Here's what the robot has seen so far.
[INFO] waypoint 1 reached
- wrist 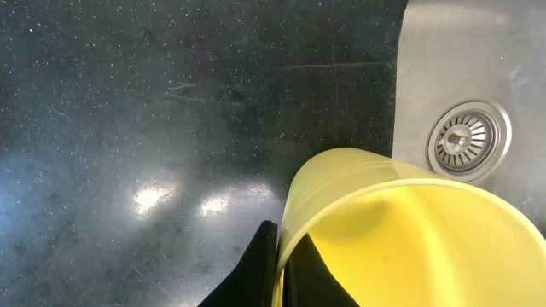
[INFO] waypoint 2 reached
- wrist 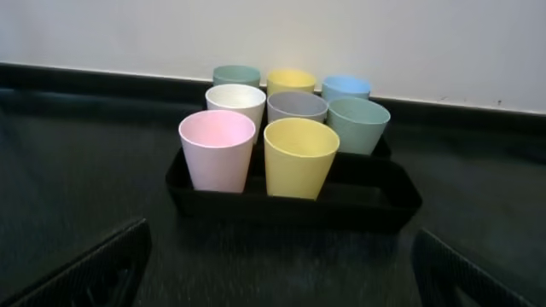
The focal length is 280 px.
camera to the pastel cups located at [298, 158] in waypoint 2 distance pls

Maybe 25.3 centimeters.

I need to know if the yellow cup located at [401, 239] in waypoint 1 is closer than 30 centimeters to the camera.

Yes.

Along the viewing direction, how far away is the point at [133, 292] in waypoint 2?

I'd estimate 8.8 centimeters.

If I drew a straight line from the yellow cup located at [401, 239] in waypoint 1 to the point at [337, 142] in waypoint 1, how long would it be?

Approximately 5.7 centimeters.

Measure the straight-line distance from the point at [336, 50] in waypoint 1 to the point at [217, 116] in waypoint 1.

Just about 6.8 centimeters.

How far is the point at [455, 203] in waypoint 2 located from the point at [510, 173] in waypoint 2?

14.8 centimeters

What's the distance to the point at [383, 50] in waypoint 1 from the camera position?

Close to 14.0 centimeters.

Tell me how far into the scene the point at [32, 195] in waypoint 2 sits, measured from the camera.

Maybe 30.4 centimeters.

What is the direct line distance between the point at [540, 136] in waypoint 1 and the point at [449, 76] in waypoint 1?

Just about 6.6 centimeters.

